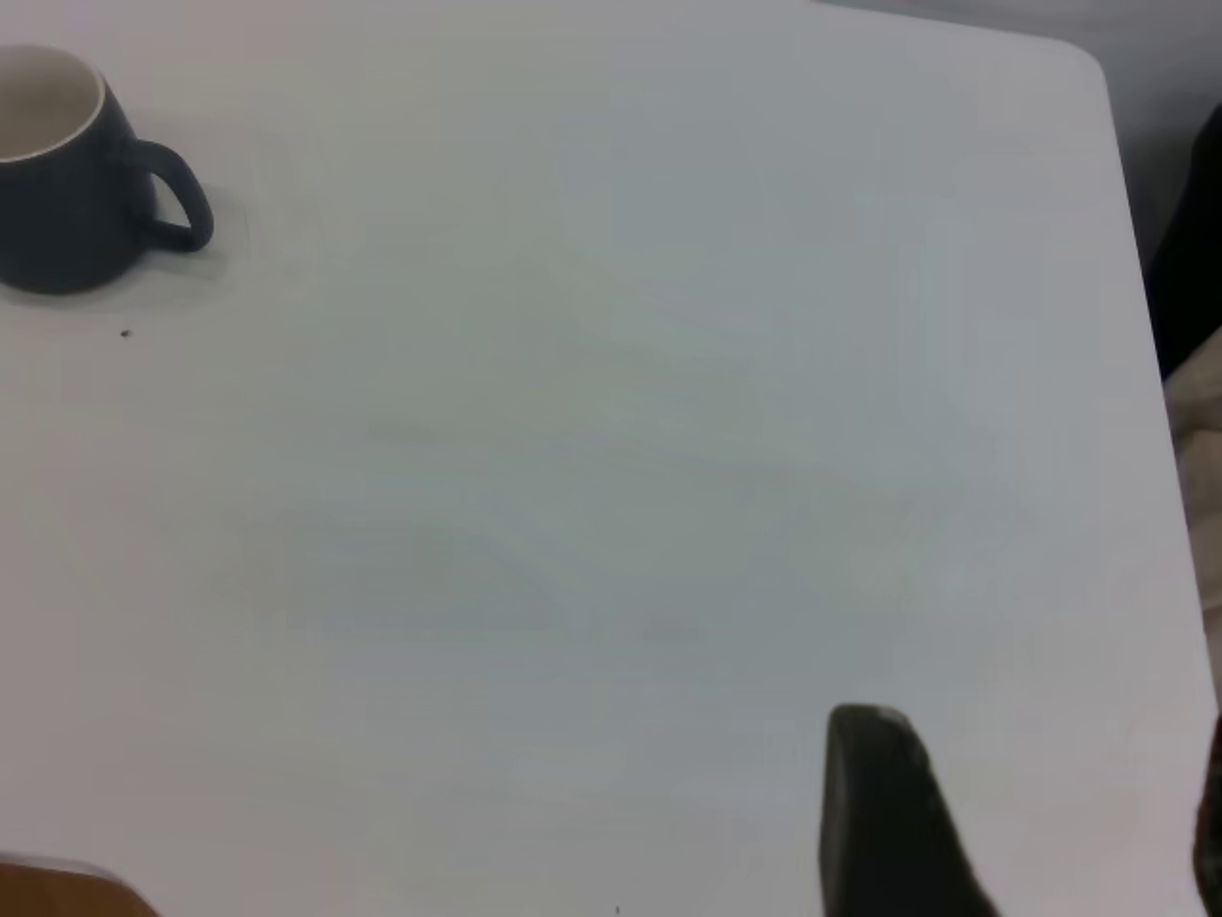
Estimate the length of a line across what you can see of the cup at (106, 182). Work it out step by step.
Physical size ≈ 9.9 cm
Endpoints: (106, 81), (106, 283)
Size in the image = 283 - 81 = 202 px
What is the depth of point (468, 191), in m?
0.624
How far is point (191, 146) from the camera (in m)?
0.620
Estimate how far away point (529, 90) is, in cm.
66.7
